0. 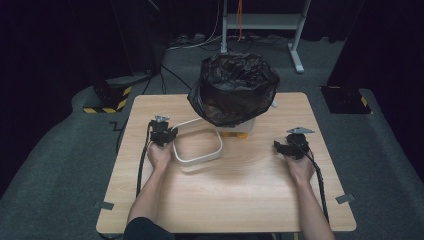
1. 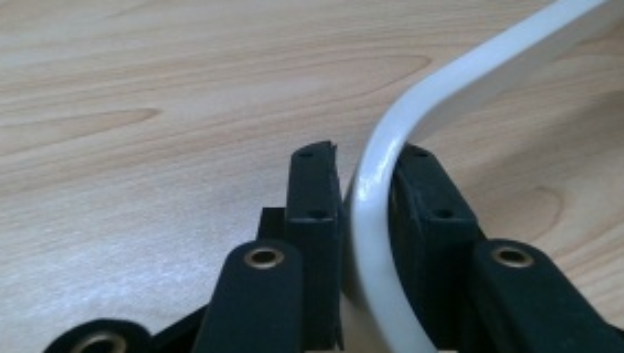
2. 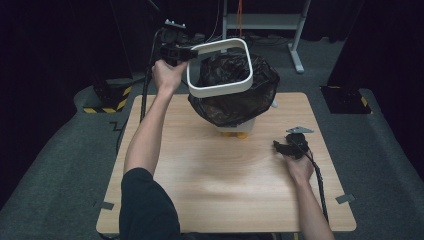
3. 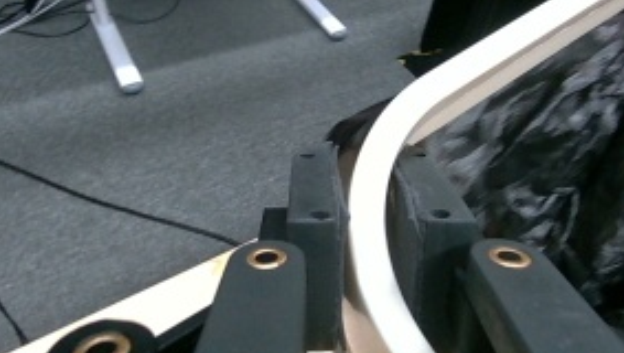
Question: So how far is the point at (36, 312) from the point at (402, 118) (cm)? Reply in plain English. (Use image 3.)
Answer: About 113.6 centimetres.

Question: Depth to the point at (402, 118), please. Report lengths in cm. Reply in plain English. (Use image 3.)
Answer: Estimated at 10.5 centimetres.

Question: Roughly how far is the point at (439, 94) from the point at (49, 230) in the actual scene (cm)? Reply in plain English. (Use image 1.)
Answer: I'd say 10.7 centimetres.

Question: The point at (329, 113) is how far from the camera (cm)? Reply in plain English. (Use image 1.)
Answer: Close to 15.9 centimetres.

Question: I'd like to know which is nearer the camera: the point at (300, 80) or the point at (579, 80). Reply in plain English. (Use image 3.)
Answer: The point at (579, 80) is the nearer one.

